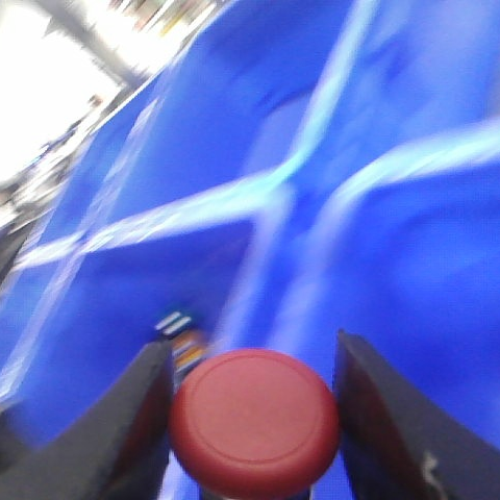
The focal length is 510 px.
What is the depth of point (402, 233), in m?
0.251
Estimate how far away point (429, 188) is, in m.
0.223
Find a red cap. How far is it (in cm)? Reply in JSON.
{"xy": [253, 422], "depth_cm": 9.6}
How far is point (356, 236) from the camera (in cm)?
24.1
